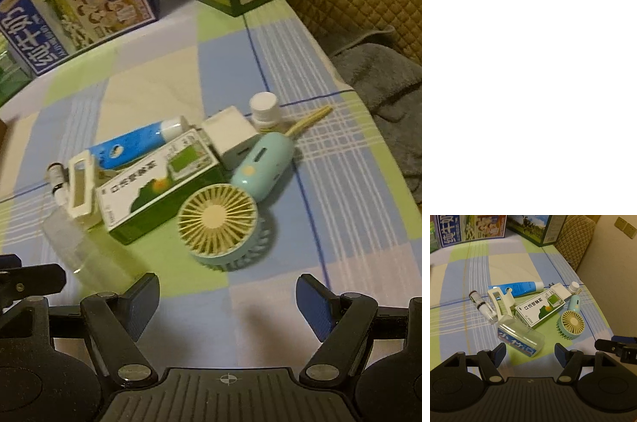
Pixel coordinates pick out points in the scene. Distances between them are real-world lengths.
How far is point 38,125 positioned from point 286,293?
46.1 cm

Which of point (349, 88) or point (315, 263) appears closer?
point (315, 263)

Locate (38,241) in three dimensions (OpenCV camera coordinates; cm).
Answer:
(-20.6, 3.8, 34.4)

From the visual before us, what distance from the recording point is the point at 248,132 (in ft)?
0.944

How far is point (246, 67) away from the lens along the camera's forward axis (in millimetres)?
370

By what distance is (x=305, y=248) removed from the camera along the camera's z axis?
24.6cm

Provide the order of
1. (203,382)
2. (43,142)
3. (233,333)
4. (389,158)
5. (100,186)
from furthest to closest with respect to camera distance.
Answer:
(43,142)
(100,186)
(389,158)
(233,333)
(203,382)

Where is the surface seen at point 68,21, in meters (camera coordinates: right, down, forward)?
(-0.265, -0.339, 0.468)

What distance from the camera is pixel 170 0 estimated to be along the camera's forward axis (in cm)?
53.6

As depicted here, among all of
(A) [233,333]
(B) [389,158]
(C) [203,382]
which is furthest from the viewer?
(B) [389,158]

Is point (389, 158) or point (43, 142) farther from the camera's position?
point (43, 142)

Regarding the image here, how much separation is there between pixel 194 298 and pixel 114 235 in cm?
9.3

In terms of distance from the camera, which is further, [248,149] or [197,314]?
[248,149]

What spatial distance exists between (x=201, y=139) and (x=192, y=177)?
4.2 centimetres

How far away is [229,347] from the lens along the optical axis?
229 mm

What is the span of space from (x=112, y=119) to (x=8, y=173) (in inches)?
7.98

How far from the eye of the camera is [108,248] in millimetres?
306

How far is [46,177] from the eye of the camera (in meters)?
0.393

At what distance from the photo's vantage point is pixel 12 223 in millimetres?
377

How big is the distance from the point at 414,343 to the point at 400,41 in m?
0.827

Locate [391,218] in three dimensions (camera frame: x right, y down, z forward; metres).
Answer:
(0.147, 0.007, 0.233)

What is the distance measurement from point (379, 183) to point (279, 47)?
9.09 inches

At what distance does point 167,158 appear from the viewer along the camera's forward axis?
29.6 cm
